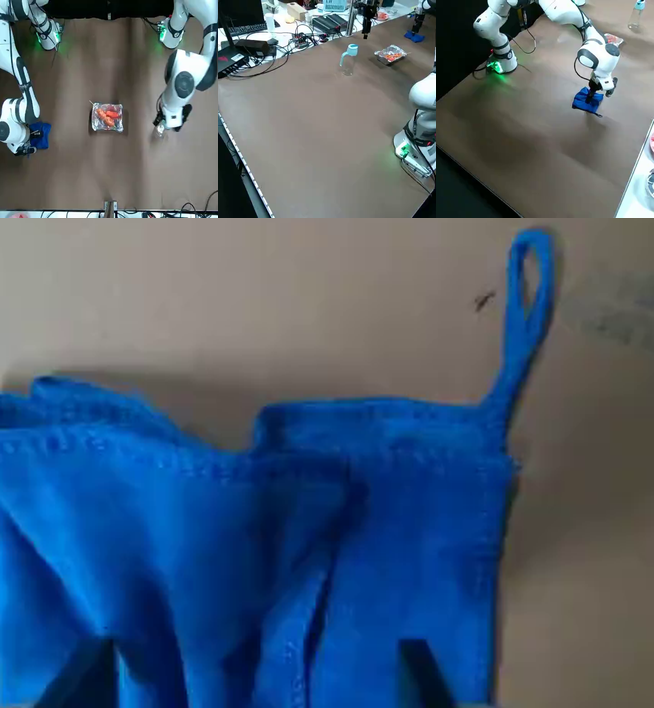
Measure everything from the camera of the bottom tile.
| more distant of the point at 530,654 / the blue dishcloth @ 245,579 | The point at 530,654 |
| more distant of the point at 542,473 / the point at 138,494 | The point at 542,473 |
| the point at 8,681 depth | 166 mm |
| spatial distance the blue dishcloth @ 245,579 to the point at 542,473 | 88 mm |
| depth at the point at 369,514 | 160 mm |
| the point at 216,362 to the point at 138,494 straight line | 41 mm |
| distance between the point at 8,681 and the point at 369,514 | 114 mm |
